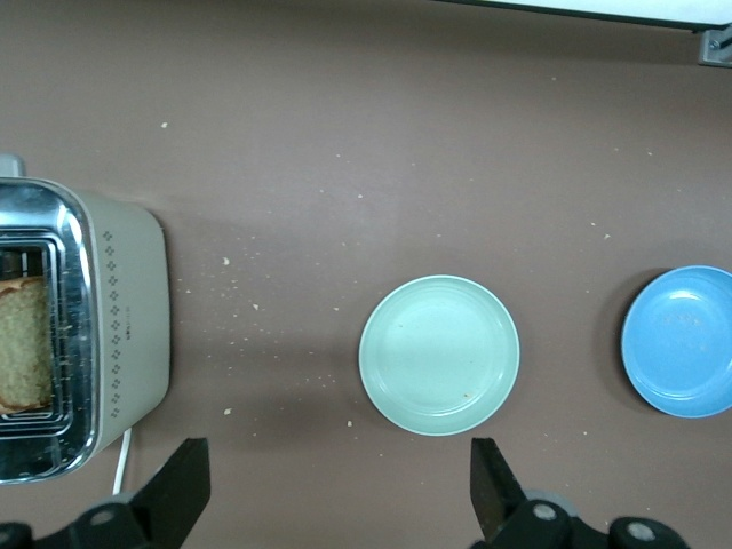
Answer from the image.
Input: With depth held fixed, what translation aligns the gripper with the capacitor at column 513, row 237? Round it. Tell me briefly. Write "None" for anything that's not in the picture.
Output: None
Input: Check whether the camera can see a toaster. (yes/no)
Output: yes
